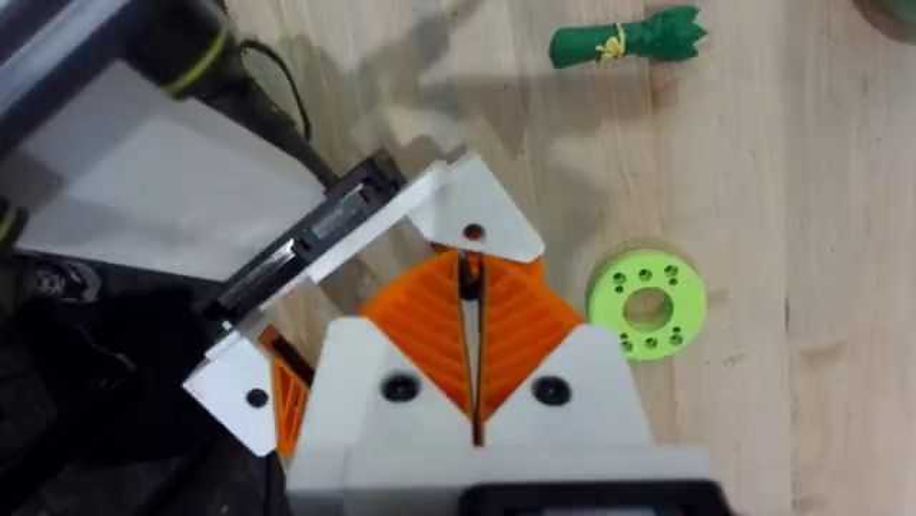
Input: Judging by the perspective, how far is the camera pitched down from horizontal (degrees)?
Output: 73
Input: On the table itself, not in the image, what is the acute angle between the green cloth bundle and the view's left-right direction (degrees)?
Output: 3
